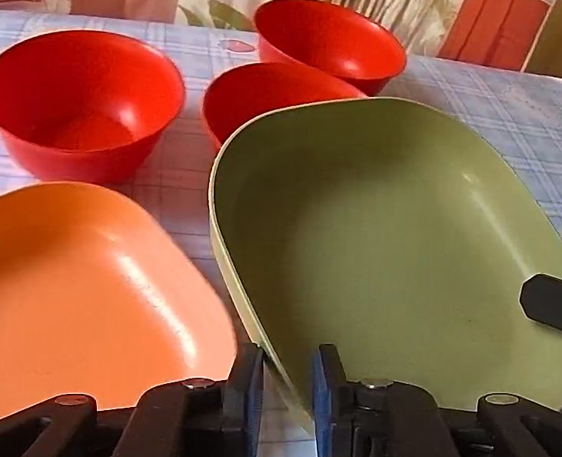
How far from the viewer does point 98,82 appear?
1.067 feet

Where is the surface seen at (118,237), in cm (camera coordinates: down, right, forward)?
(0.4, -7.5, 25.8)

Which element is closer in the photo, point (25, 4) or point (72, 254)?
point (72, 254)

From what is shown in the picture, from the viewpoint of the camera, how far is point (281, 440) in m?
0.233

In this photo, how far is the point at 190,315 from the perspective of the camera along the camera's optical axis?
9.41 inches

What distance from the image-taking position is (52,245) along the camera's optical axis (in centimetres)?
25.2

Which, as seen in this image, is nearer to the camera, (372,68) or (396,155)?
(396,155)

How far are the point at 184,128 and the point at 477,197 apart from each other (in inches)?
7.26

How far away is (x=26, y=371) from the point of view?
0.216m

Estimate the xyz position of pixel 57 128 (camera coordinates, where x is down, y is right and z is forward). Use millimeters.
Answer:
(-58, -131, 316)

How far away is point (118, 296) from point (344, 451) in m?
0.168

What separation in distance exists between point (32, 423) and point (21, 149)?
0.200m

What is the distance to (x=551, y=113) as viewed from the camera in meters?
0.508

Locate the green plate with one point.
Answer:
(394, 239)

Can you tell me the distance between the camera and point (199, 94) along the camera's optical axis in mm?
379

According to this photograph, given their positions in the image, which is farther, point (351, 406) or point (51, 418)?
point (351, 406)

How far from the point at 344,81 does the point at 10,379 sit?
0.819 feet

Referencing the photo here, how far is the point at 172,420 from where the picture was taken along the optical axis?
86 mm

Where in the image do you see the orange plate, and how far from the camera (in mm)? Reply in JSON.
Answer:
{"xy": [39, 308], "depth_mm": 235}
